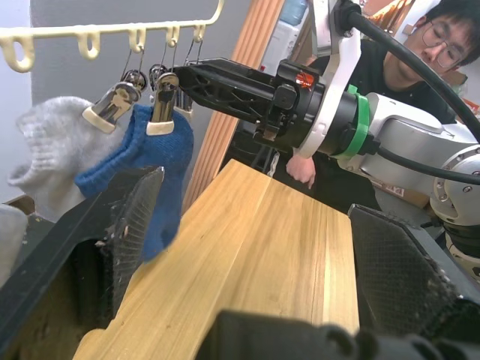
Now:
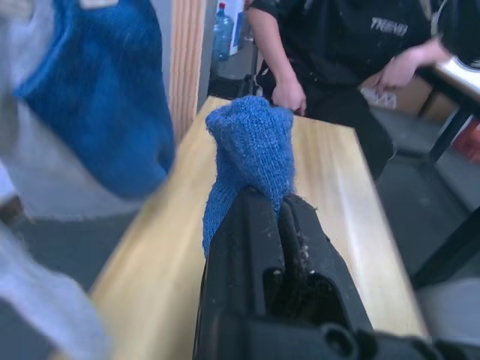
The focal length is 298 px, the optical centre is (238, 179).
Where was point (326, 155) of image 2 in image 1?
[321, 237]
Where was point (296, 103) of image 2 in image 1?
[306, 177]
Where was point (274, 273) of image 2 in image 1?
on the gripper
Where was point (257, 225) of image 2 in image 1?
on the gripper
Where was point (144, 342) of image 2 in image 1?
out of view
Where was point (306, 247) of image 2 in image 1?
on the gripper
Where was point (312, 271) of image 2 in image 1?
on the gripper
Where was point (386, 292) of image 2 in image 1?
out of view
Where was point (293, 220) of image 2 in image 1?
on the gripper
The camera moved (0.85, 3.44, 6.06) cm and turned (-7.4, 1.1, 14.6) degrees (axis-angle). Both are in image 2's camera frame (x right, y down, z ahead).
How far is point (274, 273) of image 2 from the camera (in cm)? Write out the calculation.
Match in image 1: it moves with the camera, so can't triangulate
Depth by eye: about 6.1 cm
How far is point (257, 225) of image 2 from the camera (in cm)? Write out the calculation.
Match in image 1: it moves with the camera, so can't triangulate
Depth by eye: about 6.8 cm
